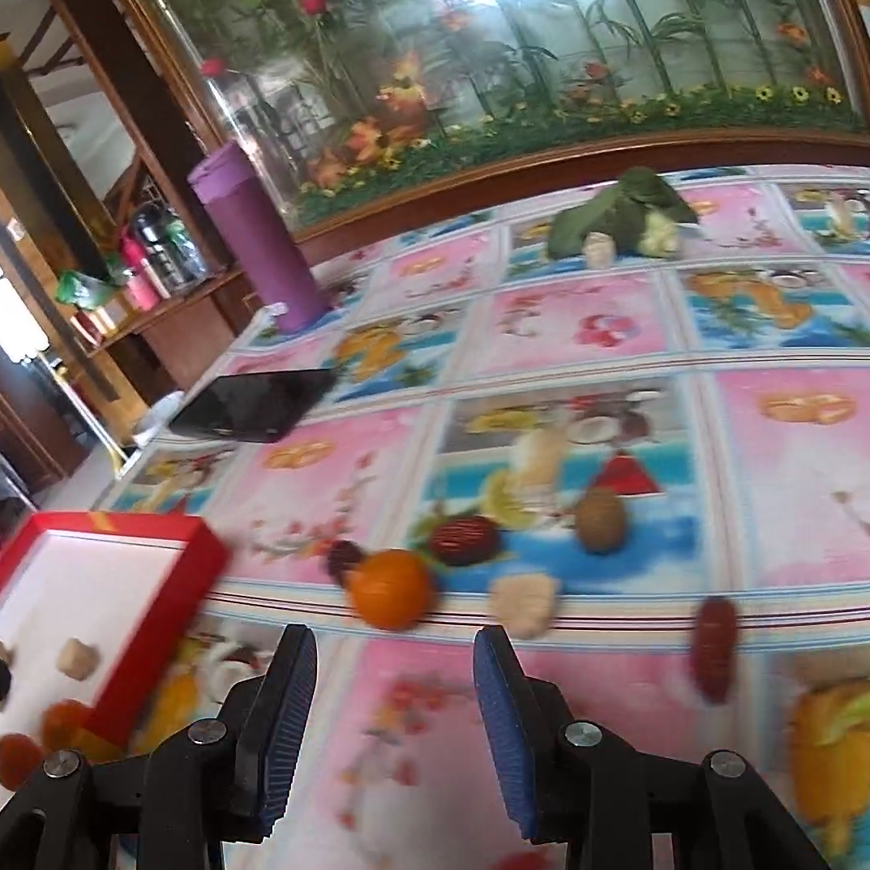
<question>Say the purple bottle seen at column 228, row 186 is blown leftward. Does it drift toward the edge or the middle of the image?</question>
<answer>the edge</answer>
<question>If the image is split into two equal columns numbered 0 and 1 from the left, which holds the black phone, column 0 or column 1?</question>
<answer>column 0</answer>
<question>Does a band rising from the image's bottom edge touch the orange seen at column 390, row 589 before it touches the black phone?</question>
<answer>yes</answer>
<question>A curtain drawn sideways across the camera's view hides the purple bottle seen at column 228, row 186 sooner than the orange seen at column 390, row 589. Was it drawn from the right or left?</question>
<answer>left</answer>
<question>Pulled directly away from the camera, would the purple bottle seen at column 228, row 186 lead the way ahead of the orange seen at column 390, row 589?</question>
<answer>yes</answer>
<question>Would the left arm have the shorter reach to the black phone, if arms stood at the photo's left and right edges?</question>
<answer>yes</answer>
